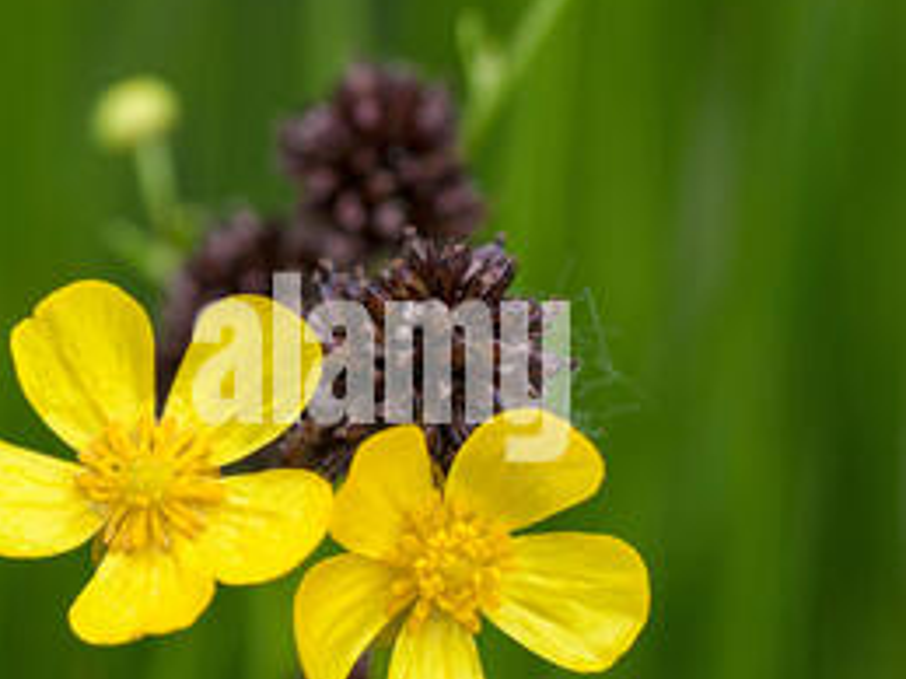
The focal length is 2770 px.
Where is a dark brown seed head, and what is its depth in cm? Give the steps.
Location: (407, 348)
Opposite edges: (288, 463), (515, 271)
Size in pixels = sqrt((515 - 288)^2 + (463 - 271)^2) = 297 px
True size ≈ 1.6 cm
Distance from the camera = focal length * true size / size in pixels = 2770 * 1.6 / 297 = 14.9 cm
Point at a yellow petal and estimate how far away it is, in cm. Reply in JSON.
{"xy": [85, 358], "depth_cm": 16.0}
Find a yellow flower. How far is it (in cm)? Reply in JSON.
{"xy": [148, 460], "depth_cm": 15.9}
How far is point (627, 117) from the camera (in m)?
0.250
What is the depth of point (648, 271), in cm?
25.0
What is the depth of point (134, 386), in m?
0.161
